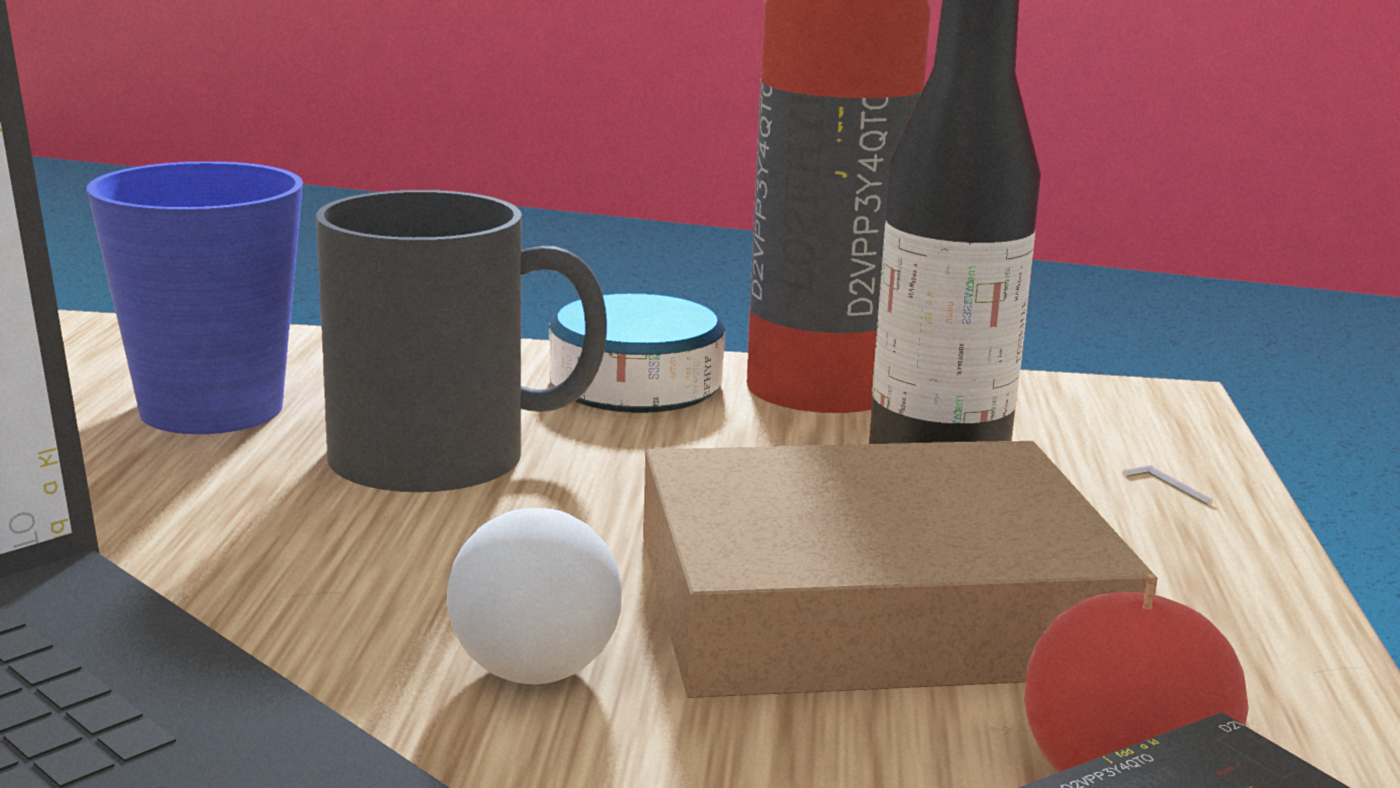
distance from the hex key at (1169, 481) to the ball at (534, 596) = 33.0 cm
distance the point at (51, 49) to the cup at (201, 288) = 407.6 cm
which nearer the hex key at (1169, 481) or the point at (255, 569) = the point at (255, 569)
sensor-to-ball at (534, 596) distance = 51.3 cm
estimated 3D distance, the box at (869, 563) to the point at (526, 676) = 11.8 cm
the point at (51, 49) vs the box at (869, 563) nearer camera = the box at (869, 563)
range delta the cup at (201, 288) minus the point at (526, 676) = 18.0 cm
